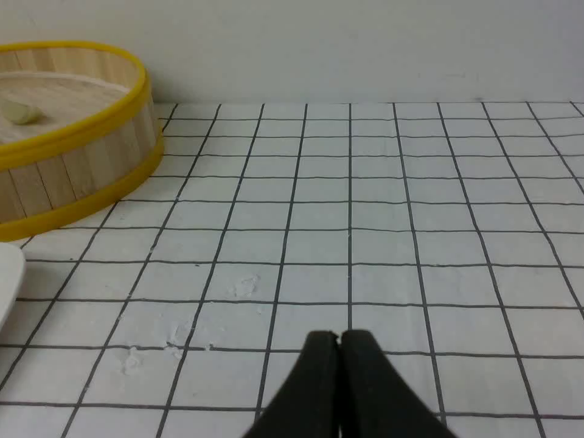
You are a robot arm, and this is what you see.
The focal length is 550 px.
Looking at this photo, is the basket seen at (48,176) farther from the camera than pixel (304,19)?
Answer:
no
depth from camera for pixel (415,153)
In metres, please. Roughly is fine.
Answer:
0.49 metres
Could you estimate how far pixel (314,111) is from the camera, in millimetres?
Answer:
571 millimetres
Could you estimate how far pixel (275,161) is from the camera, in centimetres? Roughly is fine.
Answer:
49 centimetres
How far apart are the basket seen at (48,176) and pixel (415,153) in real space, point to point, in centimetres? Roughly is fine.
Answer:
30 centimetres
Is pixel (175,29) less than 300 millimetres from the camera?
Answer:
no
